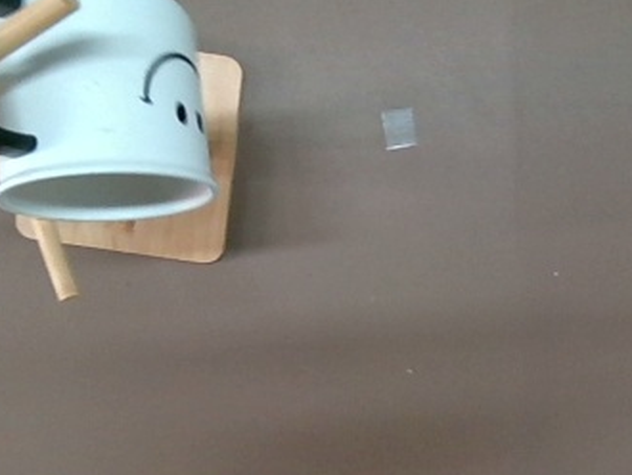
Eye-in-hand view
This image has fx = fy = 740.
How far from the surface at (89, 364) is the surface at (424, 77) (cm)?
Best guess: 35.7 cm.
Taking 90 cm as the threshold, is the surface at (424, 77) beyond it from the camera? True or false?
False.
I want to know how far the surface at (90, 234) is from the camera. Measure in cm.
61.5 cm.
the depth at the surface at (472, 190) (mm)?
The depth is 598 mm.
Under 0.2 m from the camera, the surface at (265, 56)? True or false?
False.
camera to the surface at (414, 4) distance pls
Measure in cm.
Estimated at 59.3 cm.
